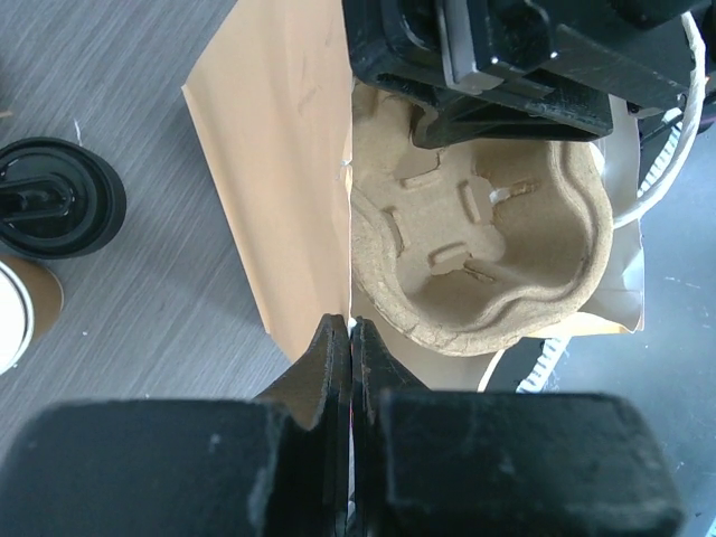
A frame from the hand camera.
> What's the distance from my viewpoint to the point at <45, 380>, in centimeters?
Close to 35.3 centimeters.
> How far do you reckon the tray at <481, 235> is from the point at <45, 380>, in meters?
About 0.361 meters, straight-line.
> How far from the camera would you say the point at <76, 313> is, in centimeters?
35.5 centimeters, roughly.
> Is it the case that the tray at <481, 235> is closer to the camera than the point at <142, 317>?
Yes.
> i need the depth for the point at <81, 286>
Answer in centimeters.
Close to 35.4 centimeters.
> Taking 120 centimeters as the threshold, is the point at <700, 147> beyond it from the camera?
No.
